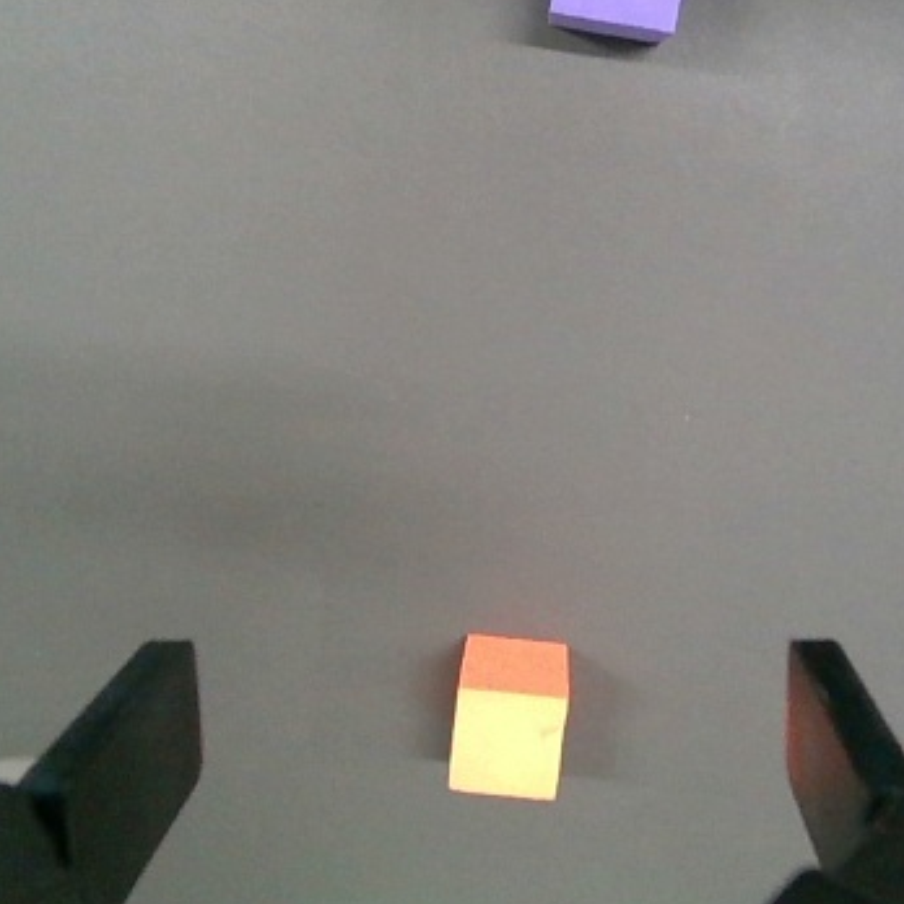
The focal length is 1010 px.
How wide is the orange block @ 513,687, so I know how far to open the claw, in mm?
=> Approximately 59 millimetres
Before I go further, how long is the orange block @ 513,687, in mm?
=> Approximately 85 millimetres
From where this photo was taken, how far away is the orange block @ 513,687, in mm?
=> Approximately 551 millimetres
